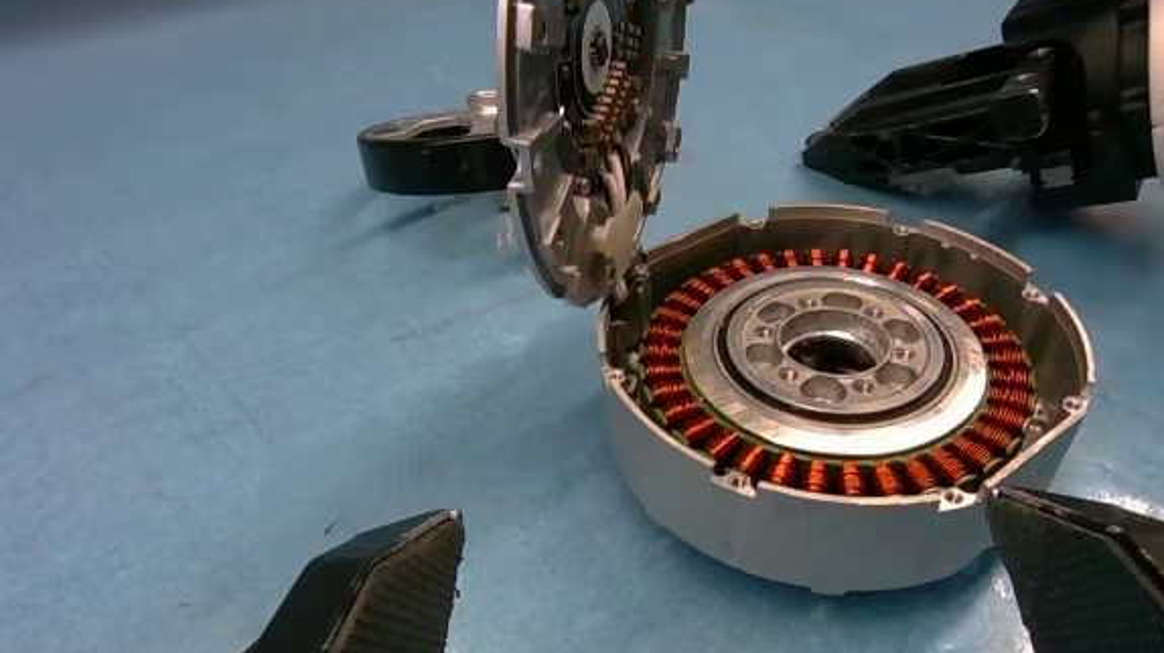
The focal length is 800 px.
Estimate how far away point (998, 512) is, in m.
0.103
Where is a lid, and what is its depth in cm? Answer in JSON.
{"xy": [593, 61], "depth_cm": 13.7}
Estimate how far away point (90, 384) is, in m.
0.188
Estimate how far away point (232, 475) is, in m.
0.166
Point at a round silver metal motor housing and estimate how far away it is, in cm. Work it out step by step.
Pixel: (889, 380)
Endpoints: (600, 331), (1062, 459)
Apparent size = sqrt((1062 - 600)^2 + (459 - 331)^2) = 479 px
Physical size ≈ 8.6 cm
Distance from the camera = focal length * physical size / apparent size = 800 * 8.6 / 479 = 14.4 cm
